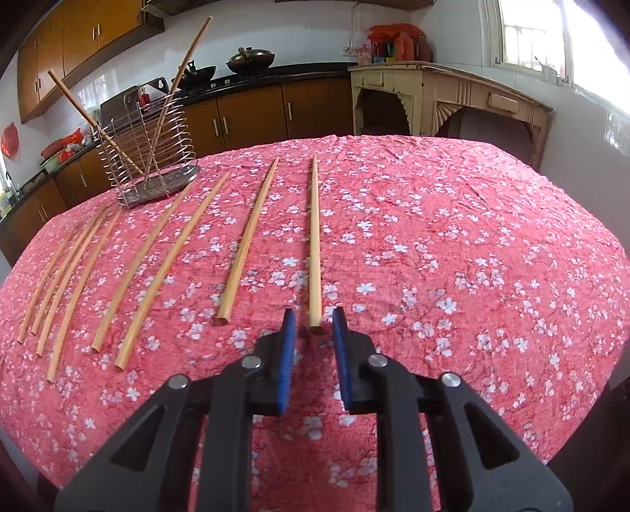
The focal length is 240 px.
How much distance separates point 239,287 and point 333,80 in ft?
4.613

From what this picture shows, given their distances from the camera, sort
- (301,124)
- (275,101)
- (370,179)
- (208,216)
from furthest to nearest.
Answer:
(301,124), (275,101), (370,179), (208,216)

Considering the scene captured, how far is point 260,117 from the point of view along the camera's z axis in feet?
3.920

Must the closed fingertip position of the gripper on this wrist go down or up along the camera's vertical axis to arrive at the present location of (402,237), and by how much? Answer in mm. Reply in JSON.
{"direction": "up", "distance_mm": 52}

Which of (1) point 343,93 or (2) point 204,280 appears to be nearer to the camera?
(2) point 204,280

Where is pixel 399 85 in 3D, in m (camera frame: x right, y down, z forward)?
(0.292, -0.585, 0.634)

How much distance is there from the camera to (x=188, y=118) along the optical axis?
109.2 centimetres

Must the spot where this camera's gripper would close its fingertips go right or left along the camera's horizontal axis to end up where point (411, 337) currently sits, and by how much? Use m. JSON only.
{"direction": "right", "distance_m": 0.052}

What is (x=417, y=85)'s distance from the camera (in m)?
0.540

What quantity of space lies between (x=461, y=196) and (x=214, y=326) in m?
0.266

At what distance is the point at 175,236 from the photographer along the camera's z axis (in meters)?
0.204

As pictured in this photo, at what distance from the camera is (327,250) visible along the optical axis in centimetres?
17.4

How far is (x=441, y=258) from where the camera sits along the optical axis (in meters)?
0.160

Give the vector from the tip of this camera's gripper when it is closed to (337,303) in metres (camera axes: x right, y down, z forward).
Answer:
(0.013, -0.010, 0.010)

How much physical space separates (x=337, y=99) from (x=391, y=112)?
13.27 inches

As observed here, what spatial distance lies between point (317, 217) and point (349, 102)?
53.46 inches

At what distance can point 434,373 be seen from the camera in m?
0.102

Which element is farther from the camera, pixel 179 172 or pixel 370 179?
pixel 179 172

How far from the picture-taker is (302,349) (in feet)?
0.393

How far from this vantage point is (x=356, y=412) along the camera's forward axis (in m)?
0.066

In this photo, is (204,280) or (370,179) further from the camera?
(370,179)

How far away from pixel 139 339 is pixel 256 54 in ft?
5.316

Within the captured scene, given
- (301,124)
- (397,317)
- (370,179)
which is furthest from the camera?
(301,124)

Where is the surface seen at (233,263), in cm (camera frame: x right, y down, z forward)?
(-5.8, 0.5, 16.8)

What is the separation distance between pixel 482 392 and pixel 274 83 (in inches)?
57.33

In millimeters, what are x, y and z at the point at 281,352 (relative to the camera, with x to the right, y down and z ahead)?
(-12, 35, 85)

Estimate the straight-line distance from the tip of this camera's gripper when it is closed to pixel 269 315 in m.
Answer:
0.028
